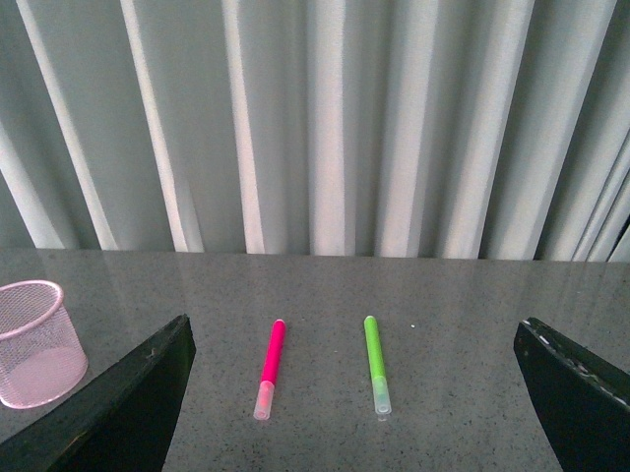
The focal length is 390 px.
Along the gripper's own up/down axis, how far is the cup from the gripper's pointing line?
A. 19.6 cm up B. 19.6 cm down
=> B
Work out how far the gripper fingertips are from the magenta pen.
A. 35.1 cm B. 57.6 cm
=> A
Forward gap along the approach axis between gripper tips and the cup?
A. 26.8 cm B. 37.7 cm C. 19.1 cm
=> C
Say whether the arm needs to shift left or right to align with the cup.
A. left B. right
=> A
